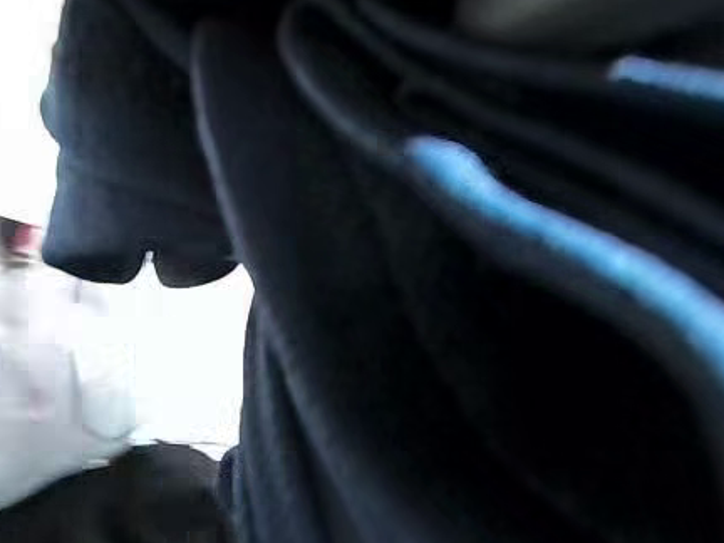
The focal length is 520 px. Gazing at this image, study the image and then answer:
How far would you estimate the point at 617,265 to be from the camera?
56mm

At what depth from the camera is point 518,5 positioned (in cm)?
6.2

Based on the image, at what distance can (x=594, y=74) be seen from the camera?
6.1 cm

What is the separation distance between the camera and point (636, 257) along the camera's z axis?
2.21 inches

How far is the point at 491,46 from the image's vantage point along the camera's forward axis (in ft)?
0.213

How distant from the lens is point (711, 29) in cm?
5.8

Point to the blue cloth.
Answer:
(515, 384)

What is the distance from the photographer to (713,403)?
0.169 feet
